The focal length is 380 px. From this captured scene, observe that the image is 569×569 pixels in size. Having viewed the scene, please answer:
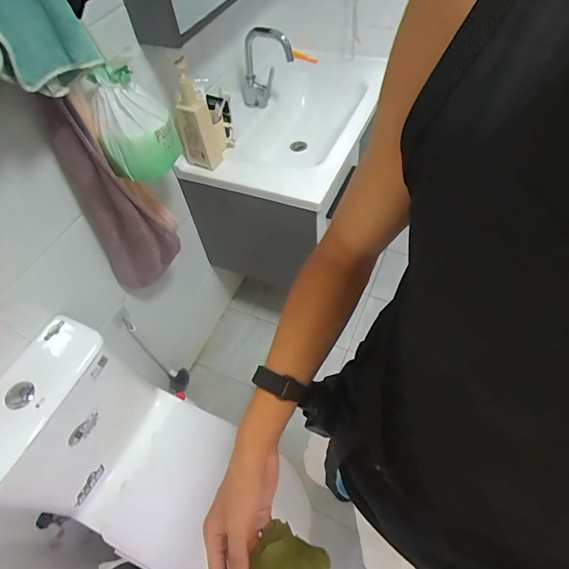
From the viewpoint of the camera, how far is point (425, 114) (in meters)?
0.204

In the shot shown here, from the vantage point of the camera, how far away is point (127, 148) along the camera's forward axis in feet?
2.670

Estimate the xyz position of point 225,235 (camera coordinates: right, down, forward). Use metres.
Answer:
(-0.230, -0.190, 1.478)

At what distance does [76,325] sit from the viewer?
2.903 ft

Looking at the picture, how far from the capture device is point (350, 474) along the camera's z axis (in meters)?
0.477

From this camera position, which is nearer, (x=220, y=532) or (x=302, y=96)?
(x=220, y=532)

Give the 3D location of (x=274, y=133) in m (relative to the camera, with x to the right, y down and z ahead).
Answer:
(-0.036, -0.552, 1.382)

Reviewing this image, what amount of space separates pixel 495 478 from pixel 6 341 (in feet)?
2.941

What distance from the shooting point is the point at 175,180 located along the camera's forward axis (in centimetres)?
112.7

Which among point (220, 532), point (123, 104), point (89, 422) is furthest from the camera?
point (89, 422)

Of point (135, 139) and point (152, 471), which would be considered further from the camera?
point (152, 471)

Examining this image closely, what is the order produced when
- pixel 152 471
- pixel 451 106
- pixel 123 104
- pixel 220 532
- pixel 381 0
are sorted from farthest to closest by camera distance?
pixel 381 0
pixel 152 471
pixel 123 104
pixel 220 532
pixel 451 106

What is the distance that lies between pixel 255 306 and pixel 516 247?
165.9 centimetres

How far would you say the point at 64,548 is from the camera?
119.2cm

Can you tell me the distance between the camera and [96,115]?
767mm

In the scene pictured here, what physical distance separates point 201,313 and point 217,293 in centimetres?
11.2

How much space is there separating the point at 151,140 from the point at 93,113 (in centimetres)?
11.8

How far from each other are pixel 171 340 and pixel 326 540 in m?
0.942

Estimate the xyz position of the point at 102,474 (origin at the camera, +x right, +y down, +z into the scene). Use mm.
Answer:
(-467, 488, 973)

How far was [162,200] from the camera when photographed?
117.4 cm

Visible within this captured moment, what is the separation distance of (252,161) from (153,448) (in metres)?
0.941

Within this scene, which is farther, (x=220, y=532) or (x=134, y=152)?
(x=134, y=152)

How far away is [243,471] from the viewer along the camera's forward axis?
412 mm
